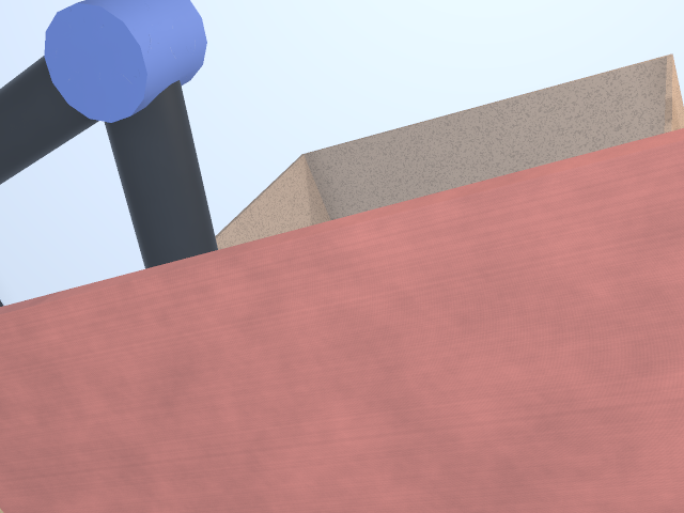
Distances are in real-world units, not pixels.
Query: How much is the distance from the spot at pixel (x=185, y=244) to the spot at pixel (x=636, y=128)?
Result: 70.8cm.
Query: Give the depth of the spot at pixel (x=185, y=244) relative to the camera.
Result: 70.6cm.
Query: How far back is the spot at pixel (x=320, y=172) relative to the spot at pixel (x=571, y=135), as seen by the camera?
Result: 18.8cm.
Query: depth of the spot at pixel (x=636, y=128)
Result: 108.1cm.
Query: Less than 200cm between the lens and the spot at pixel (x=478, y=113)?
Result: Yep.
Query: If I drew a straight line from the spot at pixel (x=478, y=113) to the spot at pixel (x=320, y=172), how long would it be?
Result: 30.2cm.
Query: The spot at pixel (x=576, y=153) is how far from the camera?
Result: 112.9cm.
